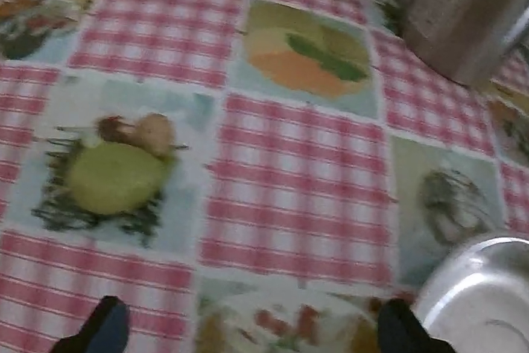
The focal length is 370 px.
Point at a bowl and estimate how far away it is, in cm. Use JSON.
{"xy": [502, 297], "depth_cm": 22.5}
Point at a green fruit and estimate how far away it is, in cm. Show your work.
Pixel: (110, 178)
Opposite edges: (96, 214), (131, 145)
Apparent span = √((131 − 96)² + (214 − 145)²) = 77 px
Real span ≈ 4.1 cm
Distance = focal length × real span ÷ apparent span = 370 × 4.1 ÷ 77 = 19.7 cm
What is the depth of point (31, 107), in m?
0.221
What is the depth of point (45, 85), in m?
0.229
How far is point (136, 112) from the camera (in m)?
0.234
